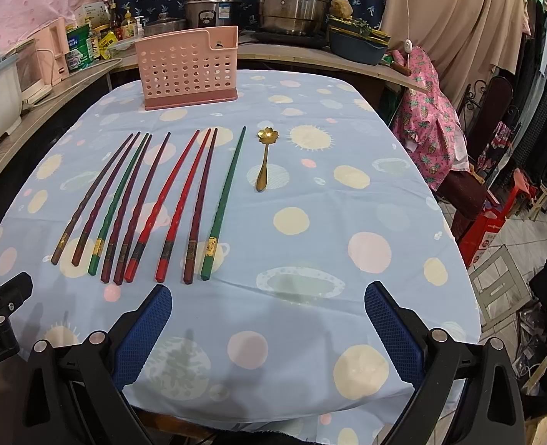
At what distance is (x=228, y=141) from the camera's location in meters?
0.315

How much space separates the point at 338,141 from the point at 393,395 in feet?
1.069

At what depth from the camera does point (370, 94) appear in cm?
77.1

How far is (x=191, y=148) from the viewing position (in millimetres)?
302

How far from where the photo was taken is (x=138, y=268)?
19.0 centimetres

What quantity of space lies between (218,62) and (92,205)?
31.2 centimetres

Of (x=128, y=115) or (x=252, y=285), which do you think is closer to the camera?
(x=252, y=285)

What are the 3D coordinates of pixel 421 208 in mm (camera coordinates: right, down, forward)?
(189, -17, 262)

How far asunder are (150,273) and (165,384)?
9.7 centimetres

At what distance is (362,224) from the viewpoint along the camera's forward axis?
0.238 m

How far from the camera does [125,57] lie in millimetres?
618

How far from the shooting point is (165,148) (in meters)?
0.299

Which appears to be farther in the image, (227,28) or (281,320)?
(227,28)

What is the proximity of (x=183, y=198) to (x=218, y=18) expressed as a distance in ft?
2.968

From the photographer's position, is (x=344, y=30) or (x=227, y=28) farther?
(x=344, y=30)

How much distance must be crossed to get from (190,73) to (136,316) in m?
0.413

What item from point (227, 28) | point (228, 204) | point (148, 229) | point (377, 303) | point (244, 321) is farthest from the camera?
point (227, 28)

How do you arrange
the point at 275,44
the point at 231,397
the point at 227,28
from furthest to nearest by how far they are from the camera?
the point at 275,44 → the point at 227,28 → the point at 231,397

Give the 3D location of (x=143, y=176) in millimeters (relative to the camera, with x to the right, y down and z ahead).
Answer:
(-163, -57, 263)

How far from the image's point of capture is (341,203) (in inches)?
9.99

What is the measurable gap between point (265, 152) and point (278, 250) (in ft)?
0.480

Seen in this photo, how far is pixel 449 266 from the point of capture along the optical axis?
0.210m

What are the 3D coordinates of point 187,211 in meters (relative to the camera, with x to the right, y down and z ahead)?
(-0.088, -0.011, 0.235)
